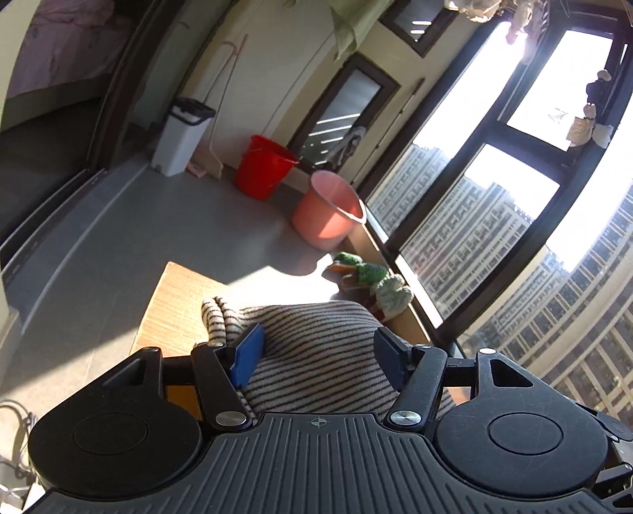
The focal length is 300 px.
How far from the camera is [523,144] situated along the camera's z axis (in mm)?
1131

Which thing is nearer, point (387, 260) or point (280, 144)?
point (387, 260)

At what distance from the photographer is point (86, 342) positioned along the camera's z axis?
1.841ft

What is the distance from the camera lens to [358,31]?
4.145ft

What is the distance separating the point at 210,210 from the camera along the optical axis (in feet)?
4.598

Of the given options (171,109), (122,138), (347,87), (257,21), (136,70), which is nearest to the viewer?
(136,70)

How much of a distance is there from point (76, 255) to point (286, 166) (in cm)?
130.5

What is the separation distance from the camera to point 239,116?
175.4 cm

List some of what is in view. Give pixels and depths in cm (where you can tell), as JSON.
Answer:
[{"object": "bench", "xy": [173, 301], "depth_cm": 20.2}, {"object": "floor", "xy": [221, 237], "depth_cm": 129.7}, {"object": "windows", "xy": [510, 189]}]

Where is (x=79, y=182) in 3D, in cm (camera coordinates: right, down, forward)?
(-89.5, -29.8, 81.8)

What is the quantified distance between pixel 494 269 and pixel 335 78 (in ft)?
5.256

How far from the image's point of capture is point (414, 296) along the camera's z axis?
1.435 metres

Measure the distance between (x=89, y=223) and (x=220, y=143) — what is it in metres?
1.235

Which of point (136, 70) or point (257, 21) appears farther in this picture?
point (257, 21)

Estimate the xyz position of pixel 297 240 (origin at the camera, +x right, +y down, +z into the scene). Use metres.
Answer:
(-0.111, -0.118, 1.720)

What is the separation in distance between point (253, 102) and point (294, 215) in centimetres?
82.0

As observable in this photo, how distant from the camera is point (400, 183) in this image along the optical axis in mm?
2005

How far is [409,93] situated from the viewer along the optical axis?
1891 mm
